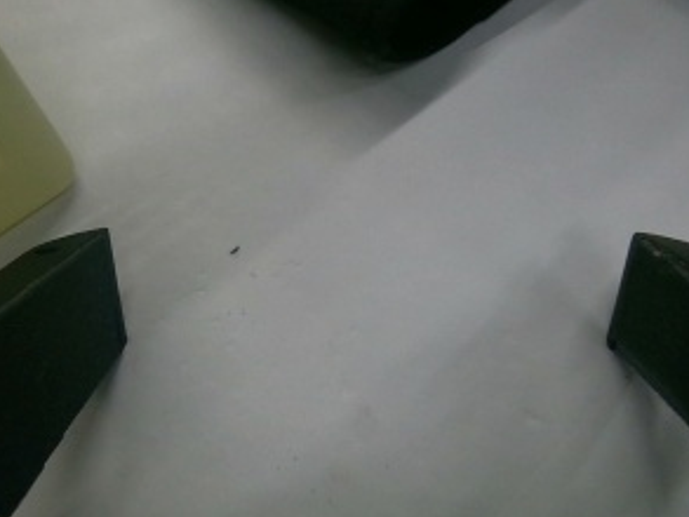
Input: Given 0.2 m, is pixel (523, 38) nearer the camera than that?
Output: yes
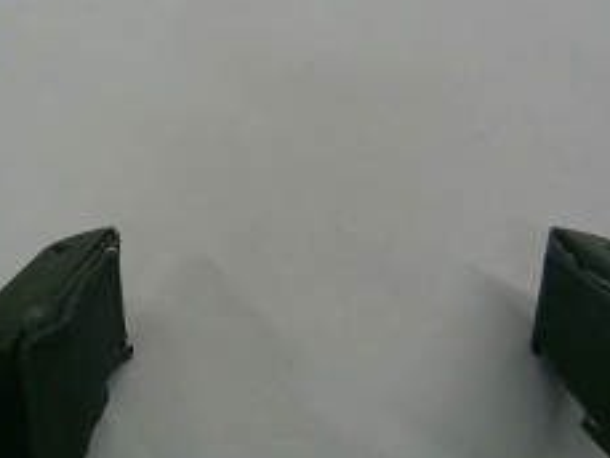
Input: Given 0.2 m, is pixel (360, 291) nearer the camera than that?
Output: yes
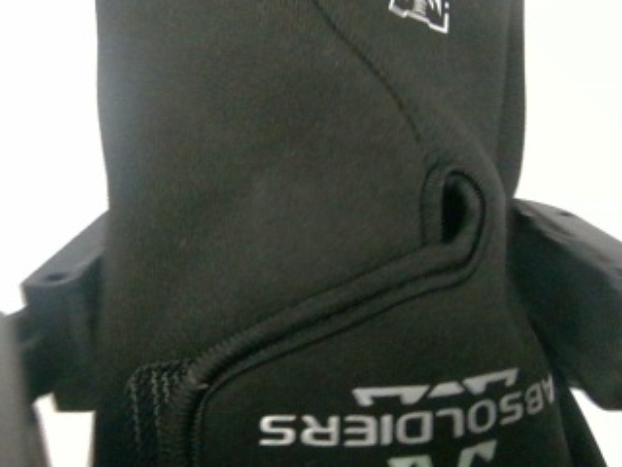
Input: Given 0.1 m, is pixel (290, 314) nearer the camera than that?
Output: yes
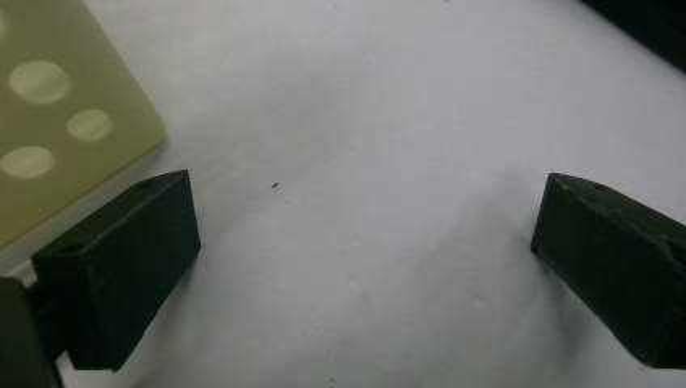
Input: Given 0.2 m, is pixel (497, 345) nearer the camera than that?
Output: yes
